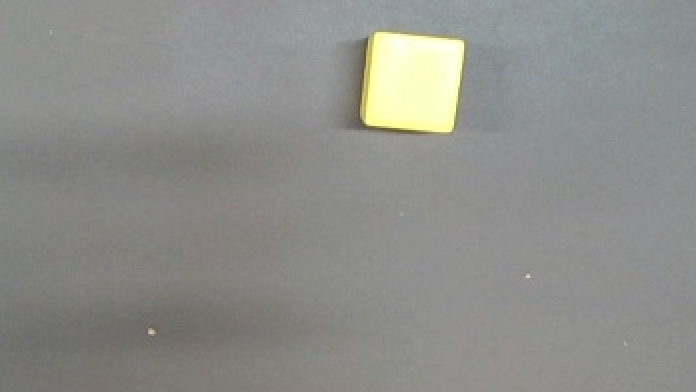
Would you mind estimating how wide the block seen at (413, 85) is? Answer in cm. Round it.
About 5 cm.

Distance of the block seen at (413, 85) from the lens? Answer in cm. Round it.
About 42 cm.

